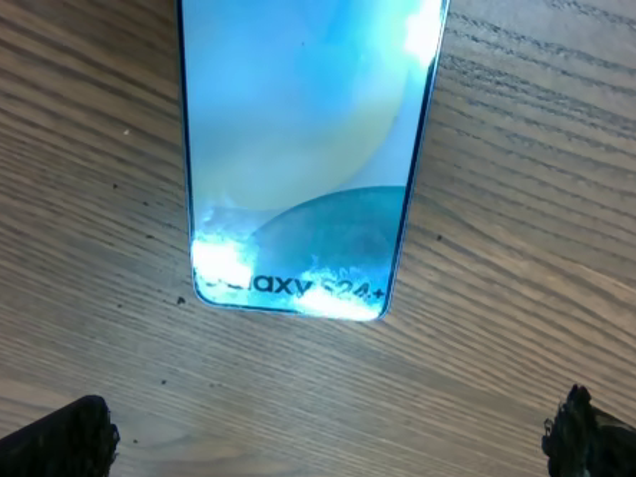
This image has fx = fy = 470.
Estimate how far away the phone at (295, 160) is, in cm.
15.1
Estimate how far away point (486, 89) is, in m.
0.146
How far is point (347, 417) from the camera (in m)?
0.223
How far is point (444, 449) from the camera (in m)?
0.235
